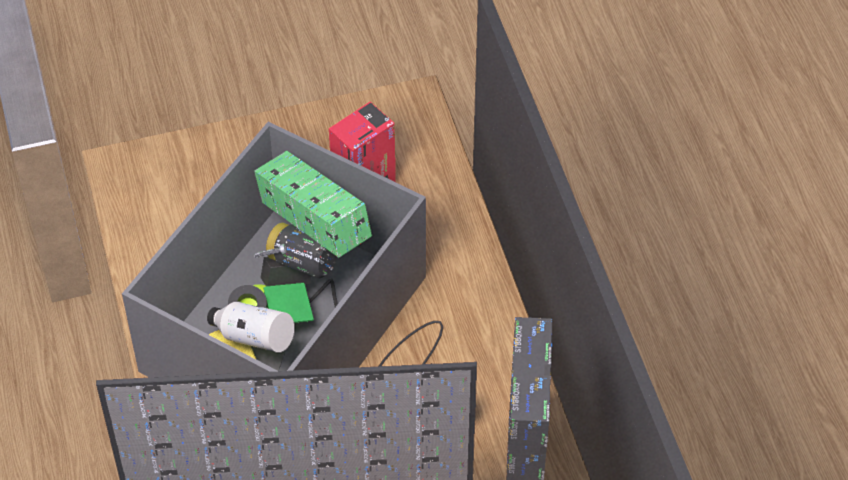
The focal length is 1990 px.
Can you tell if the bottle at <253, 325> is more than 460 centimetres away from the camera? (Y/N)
N.
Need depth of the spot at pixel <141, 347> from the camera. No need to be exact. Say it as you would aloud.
Three hundred fourteen centimetres.
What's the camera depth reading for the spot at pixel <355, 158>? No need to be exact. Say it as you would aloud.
Three hundred thirty centimetres.
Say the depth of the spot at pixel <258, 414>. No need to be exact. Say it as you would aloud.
Two hundred eighty centimetres.
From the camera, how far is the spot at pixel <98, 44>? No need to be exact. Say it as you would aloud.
Four hundred eighty-six centimetres.
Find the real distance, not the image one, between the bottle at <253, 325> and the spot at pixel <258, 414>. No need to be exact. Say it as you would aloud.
Thirty centimetres.
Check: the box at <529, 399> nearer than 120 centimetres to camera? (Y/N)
N.
